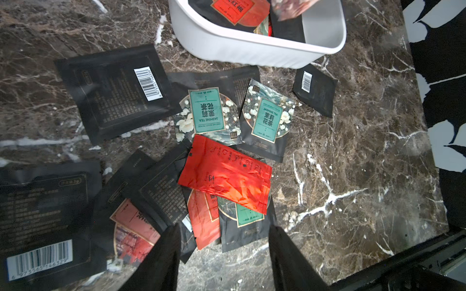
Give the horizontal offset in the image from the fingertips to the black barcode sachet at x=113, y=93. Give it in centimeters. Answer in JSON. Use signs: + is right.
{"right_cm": -11}
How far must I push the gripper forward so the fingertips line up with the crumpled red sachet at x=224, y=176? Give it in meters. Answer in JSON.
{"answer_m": 0.08}
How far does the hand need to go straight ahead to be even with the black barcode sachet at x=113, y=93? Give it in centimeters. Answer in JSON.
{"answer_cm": 10}
